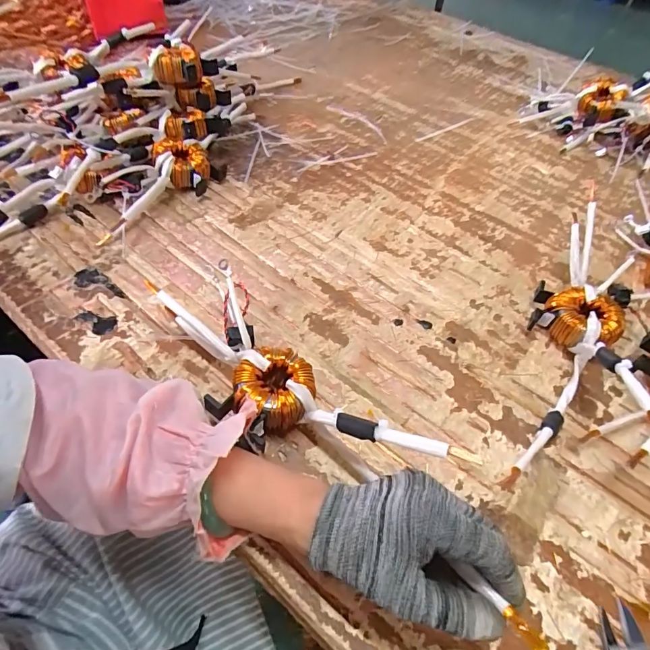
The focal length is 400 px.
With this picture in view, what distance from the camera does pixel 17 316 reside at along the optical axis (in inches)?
15.83

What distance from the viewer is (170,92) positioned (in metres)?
0.562

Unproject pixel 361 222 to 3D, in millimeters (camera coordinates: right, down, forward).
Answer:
(47, -134, 523)

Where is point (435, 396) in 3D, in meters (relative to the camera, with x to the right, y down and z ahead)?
(0.107, 0.069, 0.386)

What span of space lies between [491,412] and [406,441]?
0.142m

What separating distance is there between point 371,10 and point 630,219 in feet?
2.651

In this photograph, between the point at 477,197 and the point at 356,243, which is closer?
the point at 356,243

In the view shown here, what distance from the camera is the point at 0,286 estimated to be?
1.356 ft

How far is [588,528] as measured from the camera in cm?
32.7

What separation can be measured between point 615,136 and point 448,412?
24.33 inches

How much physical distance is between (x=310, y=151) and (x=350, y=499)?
51.7 cm

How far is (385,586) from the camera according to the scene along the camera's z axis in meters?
0.226

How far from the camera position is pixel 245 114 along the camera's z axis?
25.16 inches

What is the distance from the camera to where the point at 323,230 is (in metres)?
0.513

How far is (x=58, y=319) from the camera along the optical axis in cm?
39.7

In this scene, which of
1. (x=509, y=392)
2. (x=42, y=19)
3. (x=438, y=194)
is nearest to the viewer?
(x=509, y=392)

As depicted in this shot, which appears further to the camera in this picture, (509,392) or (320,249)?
(320,249)

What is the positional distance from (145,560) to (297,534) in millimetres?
229

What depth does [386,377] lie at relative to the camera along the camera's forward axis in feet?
1.294

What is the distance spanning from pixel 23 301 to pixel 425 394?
41.3 centimetres

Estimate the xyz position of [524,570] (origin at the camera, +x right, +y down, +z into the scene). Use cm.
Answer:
(15.1, 18.6, 30.4)

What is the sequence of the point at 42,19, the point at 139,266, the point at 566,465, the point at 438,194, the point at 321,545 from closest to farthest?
the point at 321,545
the point at 566,465
the point at 139,266
the point at 438,194
the point at 42,19
